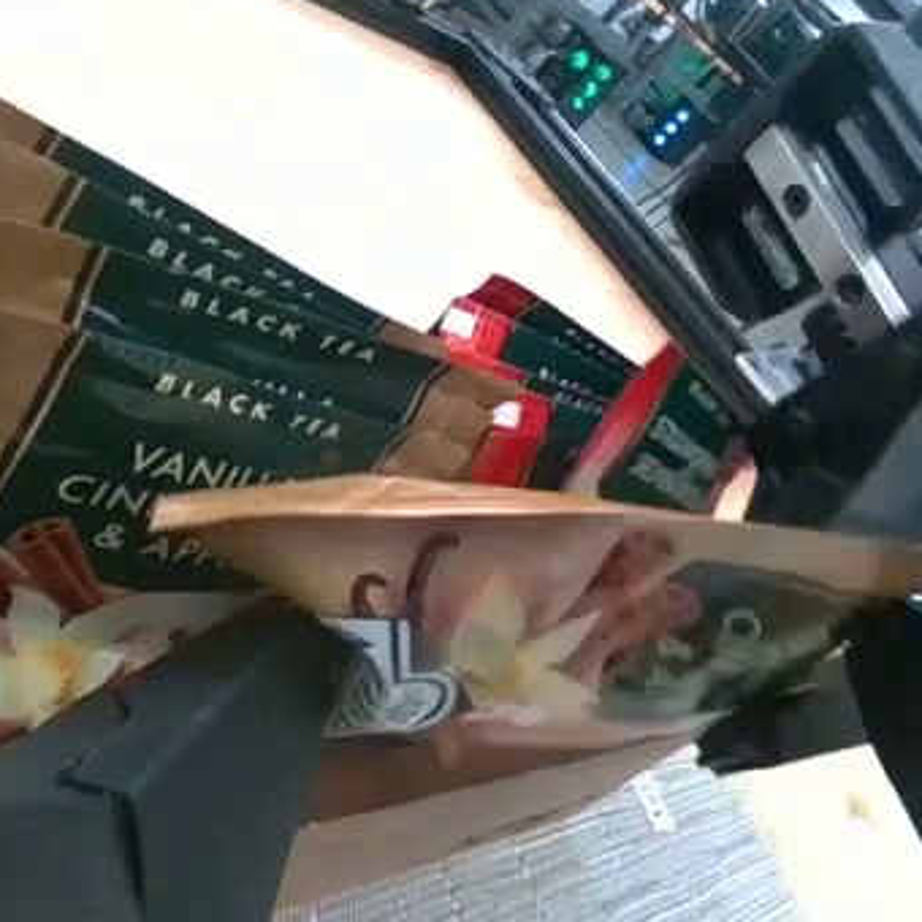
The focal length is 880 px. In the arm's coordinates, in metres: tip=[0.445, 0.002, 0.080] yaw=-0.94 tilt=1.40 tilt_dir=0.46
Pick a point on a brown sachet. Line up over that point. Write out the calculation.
Brown sachet: at (549, 584)
Where the gripper would land: (211, 859)
Error right in the picture ≈ -0.016 m (measured parallel to the ground, though from here the point appears right of the landing spot)
Error up in the picture ≈ -0.015 m (measured parallel to the ground, though from here the point appears above the landing spot)
Picture right, in the arm's axes = (cos(yaw), sin(yaw)) = (cos(-0.94), sin(-0.94)) = (0.590, -0.808)
Picture up, in the arm's axes = (-sin(yaw), cos(yaw)) = (0.808, 0.590)
Move = error right · picture right + error up · picture up = -0.016 · (0.590, -0.808) + (-0.015) · (0.808, 0.590) = (-0.022, 0.004) m
Goal = tip + move = (0.445, 0.002) + (-0.022, 0.004) = (0.423, 0.006) m
Distance to move = √((-0.022)² + 0.004²) = 0.022 m
Lined up before the move (within 0.02 m)? 0.022 ≥ 0.02, so no
